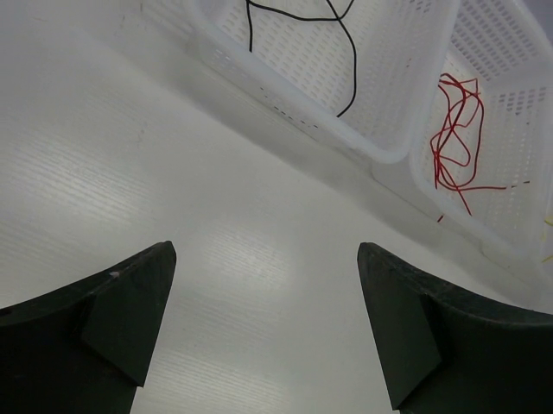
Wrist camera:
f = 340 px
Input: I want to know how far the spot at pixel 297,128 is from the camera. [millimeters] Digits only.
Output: 409
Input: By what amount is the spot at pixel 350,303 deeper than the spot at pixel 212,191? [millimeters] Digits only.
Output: 78
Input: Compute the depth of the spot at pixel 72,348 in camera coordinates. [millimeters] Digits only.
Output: 78
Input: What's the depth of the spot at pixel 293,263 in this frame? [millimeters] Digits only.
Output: 396
